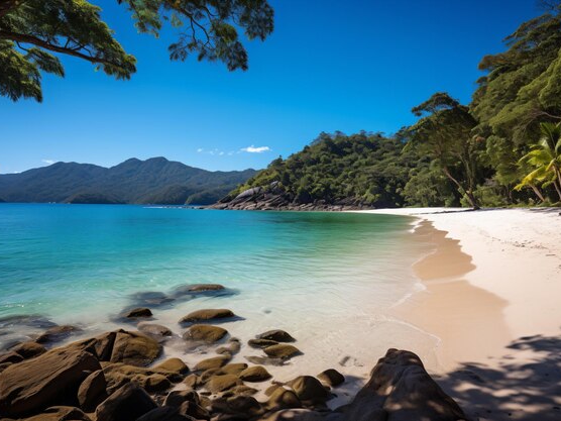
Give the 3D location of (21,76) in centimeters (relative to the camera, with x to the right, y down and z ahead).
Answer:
(-644, -333, 708)

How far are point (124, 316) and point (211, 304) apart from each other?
211 cm

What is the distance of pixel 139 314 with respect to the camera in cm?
697

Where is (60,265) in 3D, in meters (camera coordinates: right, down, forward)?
(-10.76, 2.66, 13.91)

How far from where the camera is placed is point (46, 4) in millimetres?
5688

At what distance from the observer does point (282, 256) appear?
48.8 ft

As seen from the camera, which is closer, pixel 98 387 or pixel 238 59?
pixel 98 387

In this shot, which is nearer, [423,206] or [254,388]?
[254,388]

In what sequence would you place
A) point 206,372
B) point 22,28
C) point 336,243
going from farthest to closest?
point 336,243 → point 22,28 → point 206,372

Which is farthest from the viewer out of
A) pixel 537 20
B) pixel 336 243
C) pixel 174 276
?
pixel 537 20

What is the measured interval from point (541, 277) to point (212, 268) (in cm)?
1118

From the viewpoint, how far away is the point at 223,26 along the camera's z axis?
22.6 ft

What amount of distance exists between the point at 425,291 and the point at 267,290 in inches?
176

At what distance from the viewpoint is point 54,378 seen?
134 inches

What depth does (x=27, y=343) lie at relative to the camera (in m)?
4.98

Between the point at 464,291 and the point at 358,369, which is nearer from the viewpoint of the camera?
the point at 358,369

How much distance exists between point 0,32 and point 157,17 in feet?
10.7

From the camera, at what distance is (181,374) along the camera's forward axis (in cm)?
418

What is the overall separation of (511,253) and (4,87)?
16.6 m

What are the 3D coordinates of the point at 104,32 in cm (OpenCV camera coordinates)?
(-400, -403, 650)

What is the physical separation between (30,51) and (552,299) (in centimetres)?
1294

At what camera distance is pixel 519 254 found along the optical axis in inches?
418

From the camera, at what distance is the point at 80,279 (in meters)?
11.2
